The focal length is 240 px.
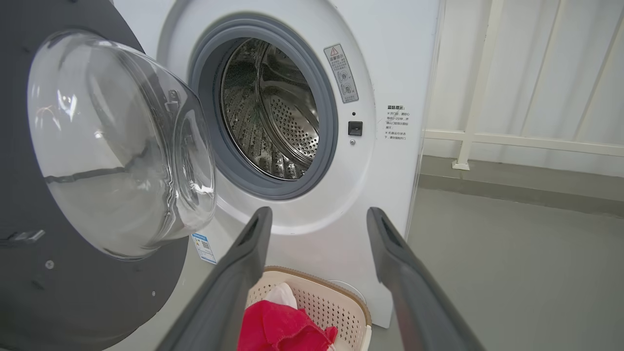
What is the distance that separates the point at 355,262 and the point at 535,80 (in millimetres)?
1081

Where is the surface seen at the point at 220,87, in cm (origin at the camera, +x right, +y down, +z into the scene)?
(-20.0, -19.4, 52.0)

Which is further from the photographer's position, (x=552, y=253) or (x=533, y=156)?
(x=533, y=156)

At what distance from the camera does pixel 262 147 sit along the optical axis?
2.444 ft

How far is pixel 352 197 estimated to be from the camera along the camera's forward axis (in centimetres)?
41.7

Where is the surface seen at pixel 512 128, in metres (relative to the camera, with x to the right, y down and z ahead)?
(0.878, -0.202, 1.011)

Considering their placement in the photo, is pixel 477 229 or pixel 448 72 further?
pixel 448 72

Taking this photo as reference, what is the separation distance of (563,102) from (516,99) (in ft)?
0.55

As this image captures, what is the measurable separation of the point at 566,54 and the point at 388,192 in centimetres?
108.6

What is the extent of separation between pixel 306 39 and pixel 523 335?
0.75 metres

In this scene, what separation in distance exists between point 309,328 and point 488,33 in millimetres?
1093

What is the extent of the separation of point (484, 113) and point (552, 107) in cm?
24.2

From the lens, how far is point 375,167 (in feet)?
1.20

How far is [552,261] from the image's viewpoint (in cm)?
68.1

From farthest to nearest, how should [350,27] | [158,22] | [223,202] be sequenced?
[223,202], [158,22], [350,27]

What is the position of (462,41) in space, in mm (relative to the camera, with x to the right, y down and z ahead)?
(619, -550, 951)

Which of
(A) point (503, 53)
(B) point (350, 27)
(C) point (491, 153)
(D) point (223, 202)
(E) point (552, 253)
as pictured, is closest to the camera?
(B) point (350, 27)

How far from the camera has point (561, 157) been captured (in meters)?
1.03

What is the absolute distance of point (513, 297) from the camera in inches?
23.11

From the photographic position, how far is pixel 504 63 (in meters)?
0.94

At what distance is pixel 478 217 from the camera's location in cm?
90.3

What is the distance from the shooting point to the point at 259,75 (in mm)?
714
